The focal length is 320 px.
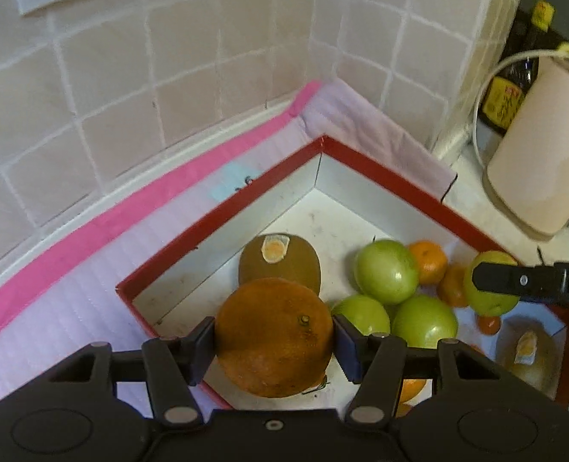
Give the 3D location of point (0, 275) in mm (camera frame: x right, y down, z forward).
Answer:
(-257, 37, 203)

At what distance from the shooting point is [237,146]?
0.339 metres

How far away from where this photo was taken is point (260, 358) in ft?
0.375

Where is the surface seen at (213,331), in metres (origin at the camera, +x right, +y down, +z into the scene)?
(-0.030, 0.042, 0.128)

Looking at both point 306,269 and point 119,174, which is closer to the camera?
point 306,269

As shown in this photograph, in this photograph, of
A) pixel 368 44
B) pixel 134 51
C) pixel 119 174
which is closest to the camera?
pixel 134 51

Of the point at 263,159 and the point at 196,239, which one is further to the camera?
the point at 263,159

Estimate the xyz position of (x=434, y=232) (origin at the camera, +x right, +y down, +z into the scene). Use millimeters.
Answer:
(133, 0, 264)

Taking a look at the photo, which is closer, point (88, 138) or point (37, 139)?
point (37, 139)

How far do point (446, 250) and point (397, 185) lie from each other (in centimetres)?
7.4

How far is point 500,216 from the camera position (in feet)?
1.224

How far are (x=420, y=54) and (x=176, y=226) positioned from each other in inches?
11.93

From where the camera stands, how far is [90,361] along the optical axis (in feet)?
0.254

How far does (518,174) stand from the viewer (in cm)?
34.8

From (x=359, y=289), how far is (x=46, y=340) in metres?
0.265

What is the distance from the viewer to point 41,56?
15.0 centimetres

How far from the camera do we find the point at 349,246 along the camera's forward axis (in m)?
0.287

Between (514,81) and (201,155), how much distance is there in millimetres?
503

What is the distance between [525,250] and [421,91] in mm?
222

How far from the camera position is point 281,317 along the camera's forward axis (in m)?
0.118

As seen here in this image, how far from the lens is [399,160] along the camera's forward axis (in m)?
0.334

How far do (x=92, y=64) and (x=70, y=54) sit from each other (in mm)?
22

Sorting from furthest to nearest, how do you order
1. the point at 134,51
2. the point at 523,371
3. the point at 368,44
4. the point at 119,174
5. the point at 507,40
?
the point at 507,40
the point at 368,44
the point at 119,174
the point at 134,51
the point at 523,371
